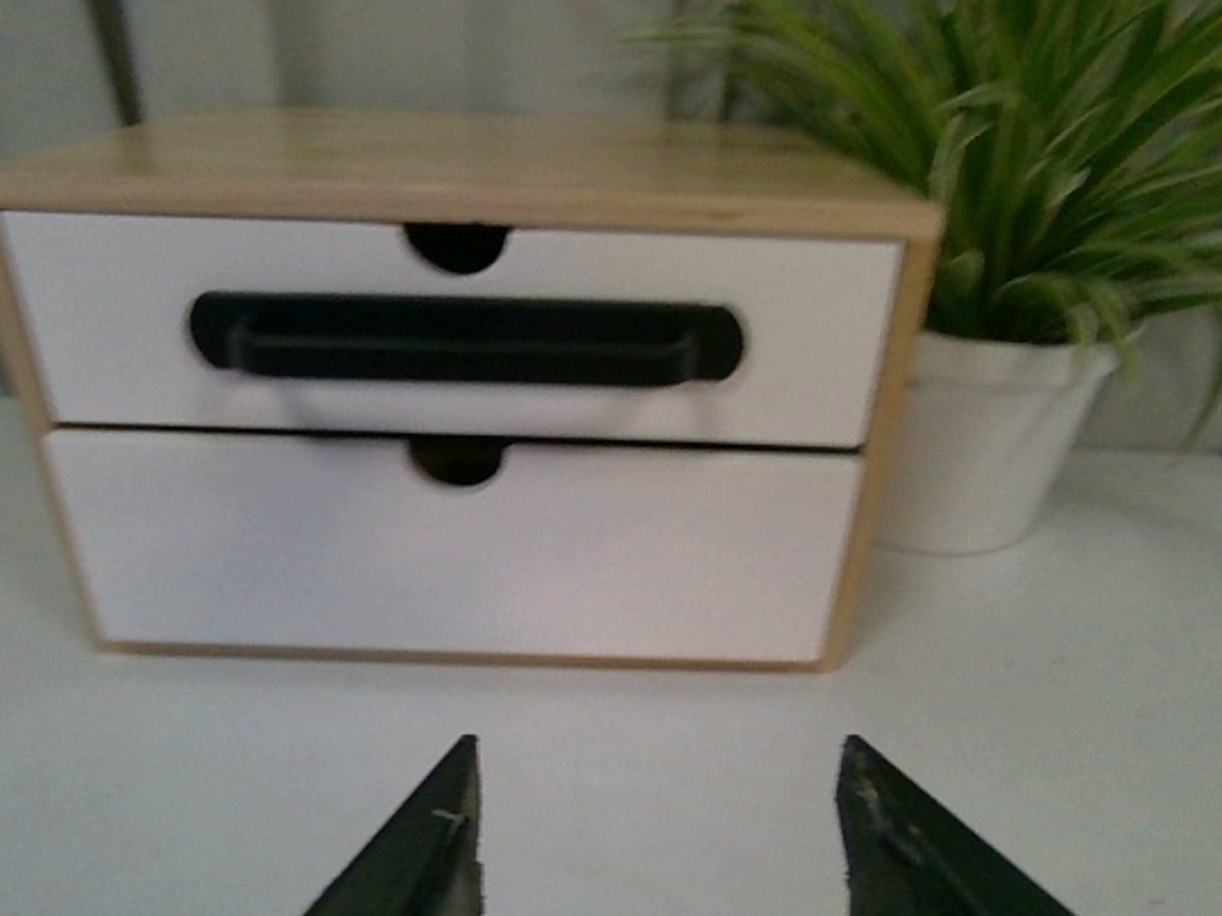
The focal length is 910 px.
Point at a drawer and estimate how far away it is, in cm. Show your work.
Position in the image: (105, 284)
Edge pixels: (27, 316), (883, 346)
Size in pixels = √((883 - 27)² + (346 - 316)²) = 857 px
Real size ≈ 31.9 cm
Distance from the camera = focal length · real size / size in pixels = 910 · 31.9 / 857 = 33.9 cm
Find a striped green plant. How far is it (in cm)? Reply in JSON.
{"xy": [1098, 141], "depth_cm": 40.3}
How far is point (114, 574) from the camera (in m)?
0.393
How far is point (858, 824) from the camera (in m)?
0.092
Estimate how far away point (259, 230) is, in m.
0.315
